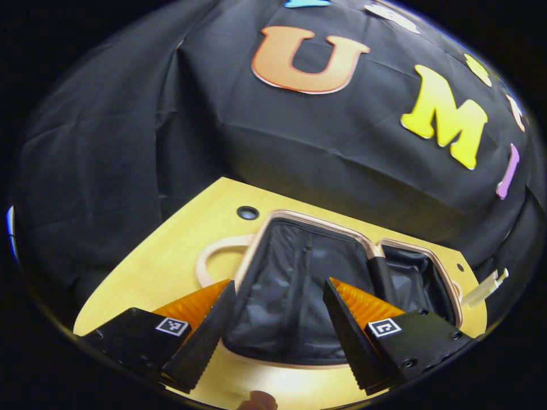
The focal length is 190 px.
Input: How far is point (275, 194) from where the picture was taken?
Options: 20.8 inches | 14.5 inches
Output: 20.8 inches
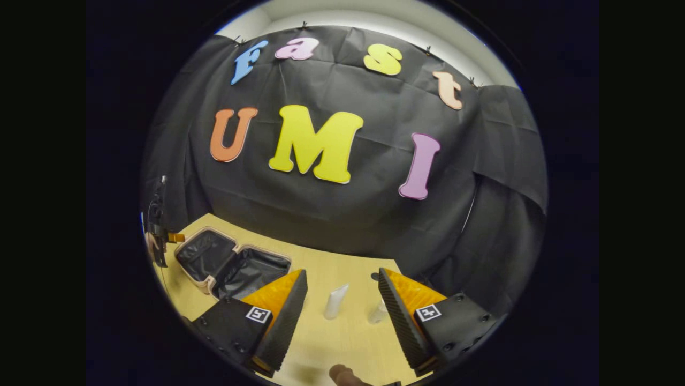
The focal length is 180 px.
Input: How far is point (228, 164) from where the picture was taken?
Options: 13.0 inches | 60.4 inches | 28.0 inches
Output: 28.0 inches
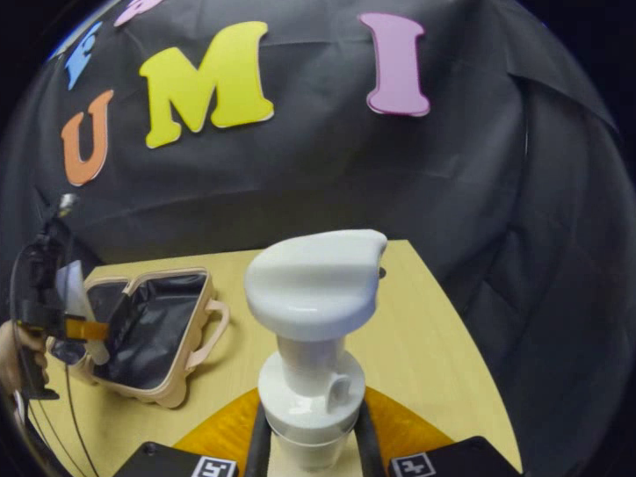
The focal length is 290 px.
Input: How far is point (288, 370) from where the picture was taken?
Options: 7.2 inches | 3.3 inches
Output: 3.3 inches
